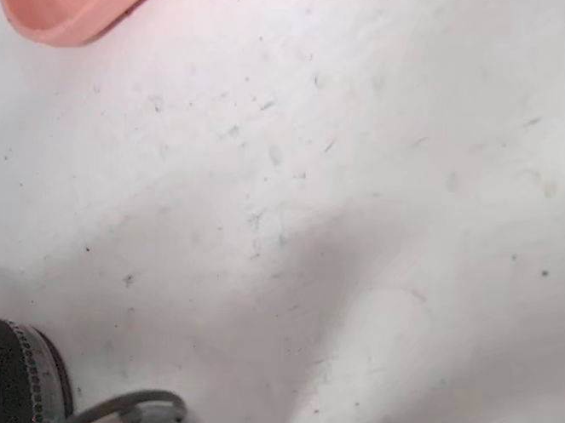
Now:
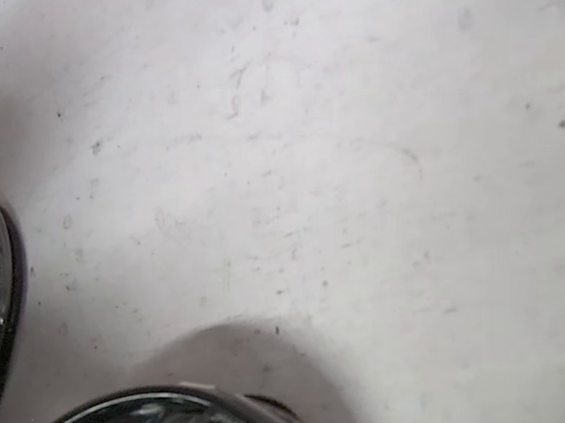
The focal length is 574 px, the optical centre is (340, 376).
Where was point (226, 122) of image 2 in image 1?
[249, 262]
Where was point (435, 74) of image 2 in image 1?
[432, 227]
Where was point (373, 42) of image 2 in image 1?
[375, 197]
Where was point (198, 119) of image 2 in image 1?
[223, 258]
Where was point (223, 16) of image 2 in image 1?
[235, 167]
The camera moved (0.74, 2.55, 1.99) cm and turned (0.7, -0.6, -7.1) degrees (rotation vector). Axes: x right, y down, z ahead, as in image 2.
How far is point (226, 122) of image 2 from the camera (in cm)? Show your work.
In image 1: (249, 262)
Lens distortion: small, but non-square pixels can throw off triangulation
Depth ≈ 13.1 cm
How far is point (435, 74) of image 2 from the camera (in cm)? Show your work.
In image 1: (432, 227)
Lens distortion: small, but non-square pixels can throw off triangulation
Depth ≈ 10.5 cm
